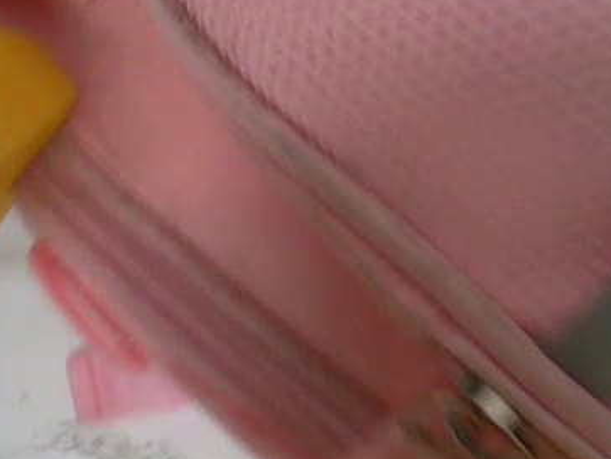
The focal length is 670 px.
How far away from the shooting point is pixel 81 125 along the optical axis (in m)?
0.128

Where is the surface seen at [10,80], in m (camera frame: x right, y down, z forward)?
(-0.050, -0.026, 0.114)

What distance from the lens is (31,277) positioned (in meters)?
0.257

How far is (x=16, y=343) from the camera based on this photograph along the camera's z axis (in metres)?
0.258

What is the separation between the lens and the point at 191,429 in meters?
0.220

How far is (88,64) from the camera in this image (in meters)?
0.129

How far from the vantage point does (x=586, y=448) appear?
0.083 meters

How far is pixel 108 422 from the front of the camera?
0.235 meters

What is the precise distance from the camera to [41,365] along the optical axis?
0.824 feet

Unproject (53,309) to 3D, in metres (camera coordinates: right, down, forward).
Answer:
(-0.097, 0.031, 0.250)

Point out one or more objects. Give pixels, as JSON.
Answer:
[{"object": "bag", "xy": [451, 91]}]
